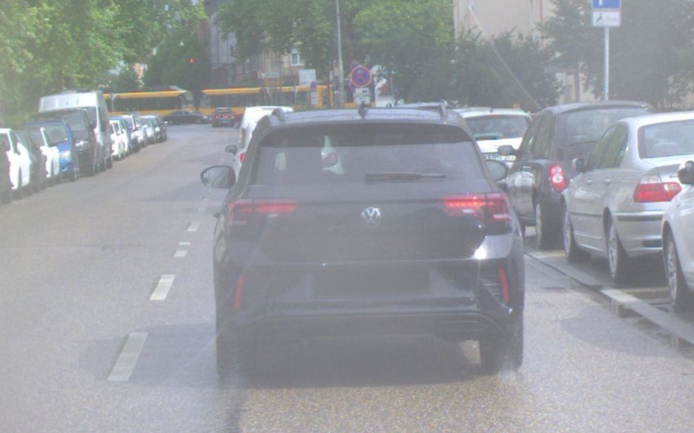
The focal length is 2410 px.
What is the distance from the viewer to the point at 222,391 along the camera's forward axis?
13.2m

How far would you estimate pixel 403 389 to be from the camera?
516 inches

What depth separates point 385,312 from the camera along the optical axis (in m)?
12.9

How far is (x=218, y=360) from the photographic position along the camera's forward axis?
42.3 ft

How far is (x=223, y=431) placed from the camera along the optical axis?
41.5 feet

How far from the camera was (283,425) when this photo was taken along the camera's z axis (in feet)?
41.7

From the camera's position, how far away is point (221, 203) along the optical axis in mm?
12910

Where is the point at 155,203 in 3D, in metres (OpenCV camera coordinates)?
(-1.02, -0.07, 12.91)

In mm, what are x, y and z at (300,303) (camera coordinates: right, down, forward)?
(-242, 449, 12618)

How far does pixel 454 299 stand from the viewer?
42.2 ft

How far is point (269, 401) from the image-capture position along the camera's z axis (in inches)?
509

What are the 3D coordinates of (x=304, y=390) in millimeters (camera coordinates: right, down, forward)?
(-232, 947, 13269)

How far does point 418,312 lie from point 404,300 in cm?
10
